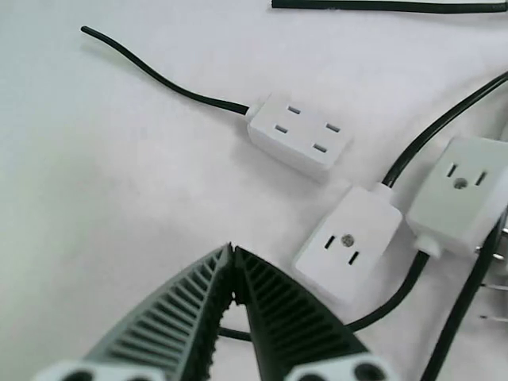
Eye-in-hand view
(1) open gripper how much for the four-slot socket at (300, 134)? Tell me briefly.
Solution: The four-slot socket at (300, 134) measures 1.0in across.
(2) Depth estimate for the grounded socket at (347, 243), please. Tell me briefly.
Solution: Seen from the camera, the grounded socket at (347, 243) lies at a depth of 5.5in.
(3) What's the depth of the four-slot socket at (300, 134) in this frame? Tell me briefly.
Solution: The four-slot socket at (300, 134) is at a depth of 6.1in.
